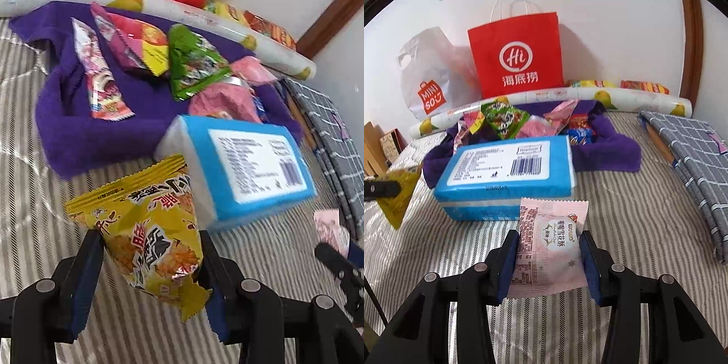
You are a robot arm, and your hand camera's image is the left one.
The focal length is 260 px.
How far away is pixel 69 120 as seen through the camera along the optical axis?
16.5 cm

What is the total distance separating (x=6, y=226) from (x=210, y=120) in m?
0.179

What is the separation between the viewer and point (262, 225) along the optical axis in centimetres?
27.2

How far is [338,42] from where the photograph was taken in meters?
0.606

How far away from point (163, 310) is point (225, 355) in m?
0.075

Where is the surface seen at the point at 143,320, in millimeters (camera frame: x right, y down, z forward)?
(-25, 100, 166)

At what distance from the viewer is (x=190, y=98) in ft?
0.974

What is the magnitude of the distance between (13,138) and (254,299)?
20.3 centimetres

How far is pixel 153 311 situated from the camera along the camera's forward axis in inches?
6.78

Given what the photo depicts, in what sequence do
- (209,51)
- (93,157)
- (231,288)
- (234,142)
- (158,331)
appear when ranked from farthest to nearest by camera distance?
(209,51)
(234,142)
(93,157)
(158,331)
(231,288)

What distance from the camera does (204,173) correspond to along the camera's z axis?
182 mm

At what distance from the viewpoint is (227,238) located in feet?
0.780

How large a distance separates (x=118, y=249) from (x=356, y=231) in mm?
424

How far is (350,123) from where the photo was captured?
638mm

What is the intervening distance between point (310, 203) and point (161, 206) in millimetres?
318

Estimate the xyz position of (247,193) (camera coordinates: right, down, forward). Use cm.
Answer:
(5.1, 0.9, 19.3)

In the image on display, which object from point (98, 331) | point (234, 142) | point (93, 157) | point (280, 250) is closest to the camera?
point (98, 331)

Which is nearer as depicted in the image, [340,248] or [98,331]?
[98,331]

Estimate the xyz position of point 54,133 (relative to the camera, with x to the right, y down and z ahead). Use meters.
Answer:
(-0.089, -0.034, 0.162)

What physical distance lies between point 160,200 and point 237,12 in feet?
1.790

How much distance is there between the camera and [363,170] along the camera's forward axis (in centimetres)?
50.9

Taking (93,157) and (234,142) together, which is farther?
(234,142)

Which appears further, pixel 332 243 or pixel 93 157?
pixel 332 243
